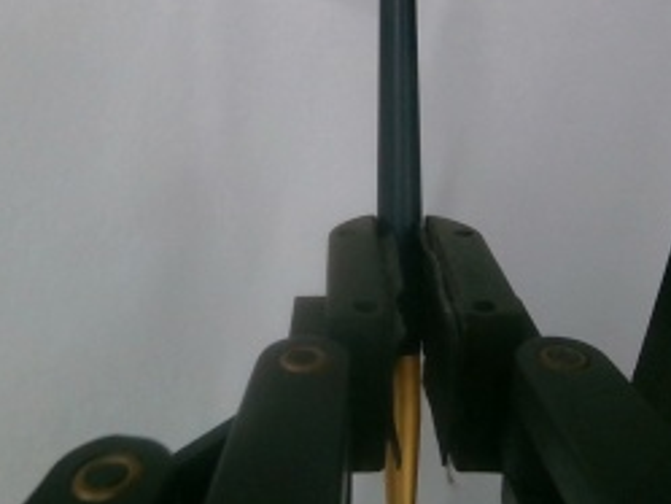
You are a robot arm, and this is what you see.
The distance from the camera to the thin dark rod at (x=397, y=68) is 11.4 centimeters.
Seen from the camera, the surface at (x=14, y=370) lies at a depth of 17.2 centimeters.
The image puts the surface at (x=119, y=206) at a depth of 18.1 centimeters.
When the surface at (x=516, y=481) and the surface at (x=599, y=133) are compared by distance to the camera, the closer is the surface at (x=516, y=481).
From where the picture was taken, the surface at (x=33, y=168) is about 18.1 centimeters away.
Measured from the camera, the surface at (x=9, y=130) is 18.3 centimeters away.
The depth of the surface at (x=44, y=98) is 18.5 centimeters.
